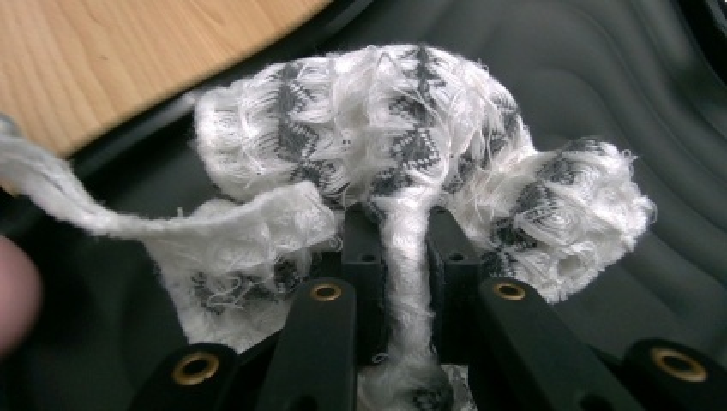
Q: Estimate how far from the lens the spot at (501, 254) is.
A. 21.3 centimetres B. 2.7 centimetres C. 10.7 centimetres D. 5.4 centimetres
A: C
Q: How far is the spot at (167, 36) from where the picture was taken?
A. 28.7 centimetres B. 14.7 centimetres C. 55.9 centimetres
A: A
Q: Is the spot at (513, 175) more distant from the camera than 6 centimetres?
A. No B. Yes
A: B
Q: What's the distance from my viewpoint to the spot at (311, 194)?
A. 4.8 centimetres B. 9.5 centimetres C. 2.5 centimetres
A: B
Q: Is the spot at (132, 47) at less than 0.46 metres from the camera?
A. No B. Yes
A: B
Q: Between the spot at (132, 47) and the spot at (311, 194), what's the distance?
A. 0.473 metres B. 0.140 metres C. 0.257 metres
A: C
